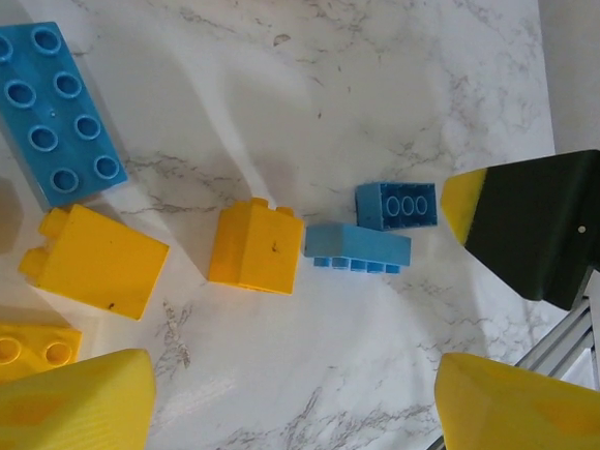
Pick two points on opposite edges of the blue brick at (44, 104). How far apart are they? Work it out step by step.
Real size ≈ 3.1 cm
Edge pixels: (3, 124), (85, 86)
Size in the image = sqrt((85 - 3)^2 + (124 - 86)^2) = 90 px
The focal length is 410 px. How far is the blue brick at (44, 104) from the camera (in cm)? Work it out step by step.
Depth = focal length * real size / size in the image = 410 * 3.1 / 90 = 14.1 cm
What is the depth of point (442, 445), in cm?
33.1
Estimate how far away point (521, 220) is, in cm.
15.9
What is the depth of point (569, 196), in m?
0.147
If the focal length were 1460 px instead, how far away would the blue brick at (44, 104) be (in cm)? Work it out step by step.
Depth = focal length * real size / size in the image = 1460 * 3.1 / 90 = 50.3 cm
